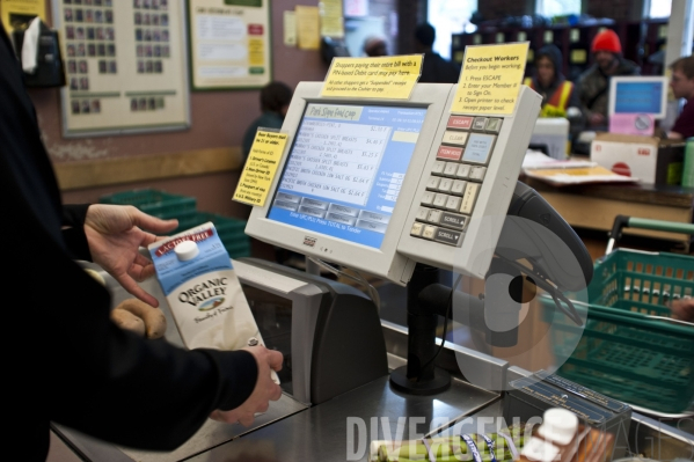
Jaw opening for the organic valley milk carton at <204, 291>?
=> Maybe 0.10 m.
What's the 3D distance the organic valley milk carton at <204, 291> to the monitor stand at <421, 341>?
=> It's about 0.35 m.
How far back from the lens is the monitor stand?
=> The monitor stand sits about 1.54 m away.
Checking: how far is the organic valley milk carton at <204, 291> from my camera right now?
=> Maybe 1.42 m.
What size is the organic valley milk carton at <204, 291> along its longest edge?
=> Estimated 0.26 m.
